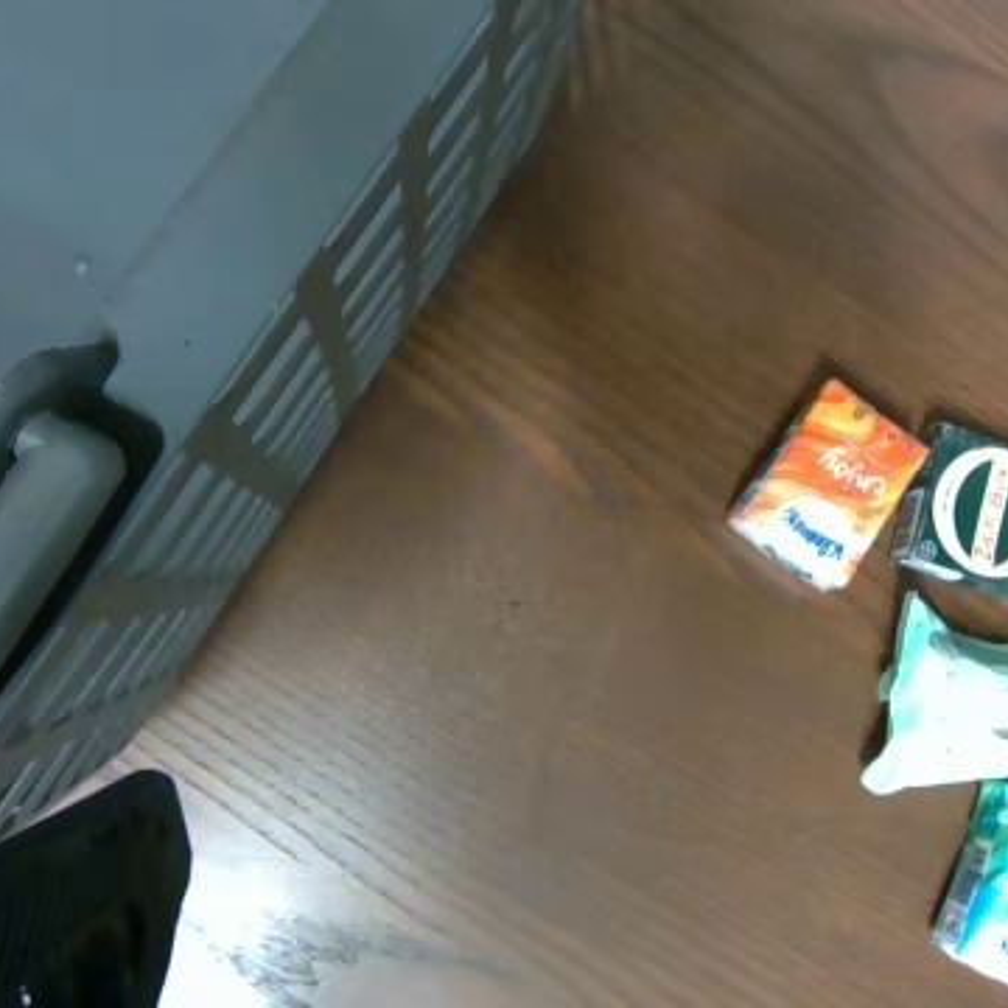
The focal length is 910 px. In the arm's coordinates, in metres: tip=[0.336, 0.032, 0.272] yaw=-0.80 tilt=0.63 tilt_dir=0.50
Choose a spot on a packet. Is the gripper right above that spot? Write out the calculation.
Packet: pixel (1006, 709)
Going straight down, the gripper lands at: (482, 691)
Offset right in the image ≈ 0.208 m
Offset up in the image ≈ -0.005 m
Image right, in the arm's axes = (cos(yaw), sin(yaw)) = (cos(-0.80), sin(-0.80)) = (0.697, -0.717)
Image up, in the arm's axes = (-sin(yaw), cos(yaw)) = (0.717, 0.697)
Move = offset right × image right + offset up × image up = 0.208 × (0.697, -0.717) + (-0.005) × (0.717, 0.697) = (0.141, -0.153) m
New position = tip + move = (0.336, 0.032) + (0.141, -0.153) = (0.477, -0.121) m
Distance to move = √(0.141² + (-0.153)²) = 0.208 m
Lined up (within 0.02 m)? 0.208 ≥ 0.02, so no
